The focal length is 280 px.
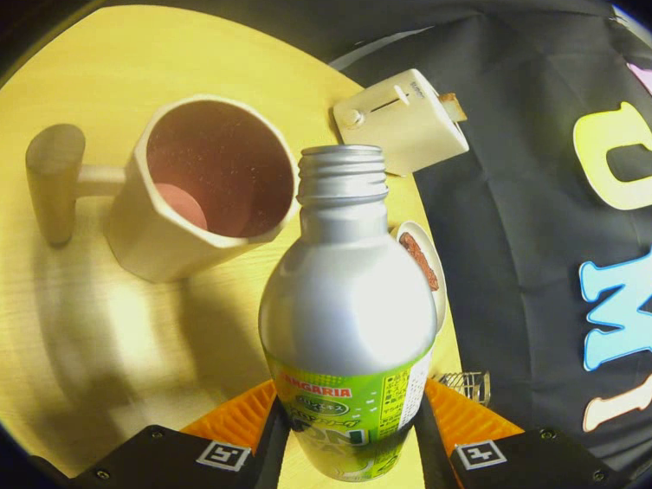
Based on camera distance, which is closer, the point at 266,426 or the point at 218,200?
the point at 266,426

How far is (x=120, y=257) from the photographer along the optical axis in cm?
16.2

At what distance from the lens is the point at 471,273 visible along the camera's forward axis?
63.2cm

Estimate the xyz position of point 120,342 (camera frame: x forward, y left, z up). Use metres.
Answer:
(0.154, 0.152, -0.075)

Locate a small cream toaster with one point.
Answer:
(402, 119)

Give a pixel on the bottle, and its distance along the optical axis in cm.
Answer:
(347,309), 7.5 cm

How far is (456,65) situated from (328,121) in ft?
1.93

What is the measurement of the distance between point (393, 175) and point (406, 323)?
53.9 centimetres

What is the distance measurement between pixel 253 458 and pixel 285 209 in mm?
129

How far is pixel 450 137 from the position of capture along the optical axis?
0.39m

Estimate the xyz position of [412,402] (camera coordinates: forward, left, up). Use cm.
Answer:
(9.0, -3.3, -7.0)

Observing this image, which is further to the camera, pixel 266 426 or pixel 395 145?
pixel 395 145

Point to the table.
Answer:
[51, 335]

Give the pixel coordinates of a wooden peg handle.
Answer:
(54, 181)

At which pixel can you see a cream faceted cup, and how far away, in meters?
(199,192), 0.204 meters

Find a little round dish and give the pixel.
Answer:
(426, 266)

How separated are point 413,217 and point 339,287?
1.707 feet

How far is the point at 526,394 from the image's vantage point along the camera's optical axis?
50.6cm

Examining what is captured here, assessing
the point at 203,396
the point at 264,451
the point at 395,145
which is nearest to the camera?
the point at 264,451

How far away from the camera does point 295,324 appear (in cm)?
7.9

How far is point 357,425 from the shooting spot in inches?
3.29

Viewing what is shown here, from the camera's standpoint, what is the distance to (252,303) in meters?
0.25

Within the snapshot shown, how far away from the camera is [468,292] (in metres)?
0.63
